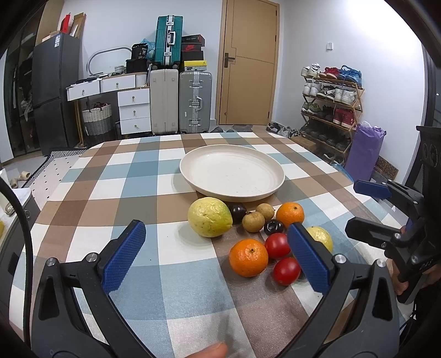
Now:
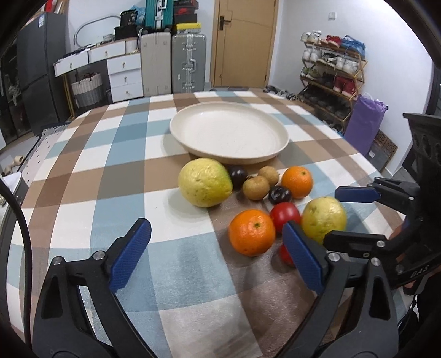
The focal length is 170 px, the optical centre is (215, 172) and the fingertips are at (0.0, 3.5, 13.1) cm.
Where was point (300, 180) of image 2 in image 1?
[292, 214]
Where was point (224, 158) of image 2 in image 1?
[227, 197]
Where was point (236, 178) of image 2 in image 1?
[236, 213]
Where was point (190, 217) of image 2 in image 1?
[197, 246]
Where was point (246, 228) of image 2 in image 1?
[243, 253]
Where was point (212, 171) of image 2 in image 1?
[216, 208]
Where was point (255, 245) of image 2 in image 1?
[251, 267]
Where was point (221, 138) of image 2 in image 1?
[225, 178]
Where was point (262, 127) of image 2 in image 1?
[262, 167]
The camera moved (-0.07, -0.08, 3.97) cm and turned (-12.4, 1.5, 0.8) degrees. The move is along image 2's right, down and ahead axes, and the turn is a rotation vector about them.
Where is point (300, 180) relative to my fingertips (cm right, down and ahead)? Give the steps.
In image 1: (292, 214)
Lens distortion: small
Without the rotation = (292, 214) rotated by (12.4, -1.5, -0.8) degrees = (285, 175)
Disparity in x = 285 - 300 = -15 px
Pixels from centre = 285 - 215 = 70 px
Depth = (focal length * move right - pixels from centre * move ahead) / disparity = (170 * (-0.07) - 70 * 3.97) / (-15) = (-11.9 - 277.9) / (-15) = -289.8 / (-15) = 19.3 cm
Right of the camera ~ 10.6 cm
Down from the camera ~ 0.9 cm
Offset = (right, down, depth) - fingertips = (10.6, 0.9, 19.3) - (0.0, 3.5, 13.1) = (10.6, -2.6, 6.2) cm
Between the fingers? no
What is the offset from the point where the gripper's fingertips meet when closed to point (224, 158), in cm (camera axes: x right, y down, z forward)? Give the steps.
In image 1: (227, 197)
Lens distortion: small
Without the rotation = (227, 197) rotated by (12.4, -1.5, -0.8) degrees = (223, 160)
Disparity in y = 160 - 158 = 2 px, too small to triangulate
Depth by eye ~ 22.9 cm
Right of the camera = (x - centre x) * depth / focal length = (224 - 215) * 22.9 / 170 = 1.2 cm
Down from the camera = (y - centre y) * depth / focal length = (158 - 172) * 22.9 / 170 = -1.9 cm
Offset = (right, down, depth) - fingertips = (1.2, -1.9, 22.9) - (0.0, 3.5, 13.1) = (1.2, -5.4, 9.8) cm
Between the fingers? no
